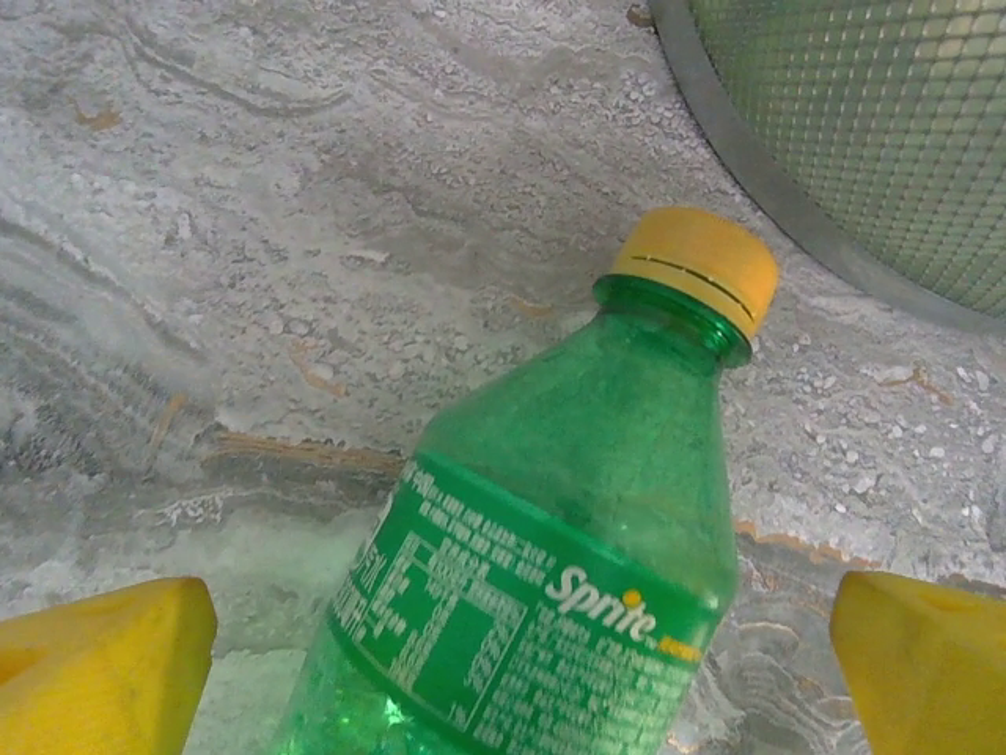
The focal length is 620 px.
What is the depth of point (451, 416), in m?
0.104
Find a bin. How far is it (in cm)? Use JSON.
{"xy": [881, 126], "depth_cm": 10.8}
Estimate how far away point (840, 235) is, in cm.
14.1
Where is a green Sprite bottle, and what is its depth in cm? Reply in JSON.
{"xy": [549, 584], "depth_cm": 8.3}
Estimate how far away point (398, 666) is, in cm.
8.5
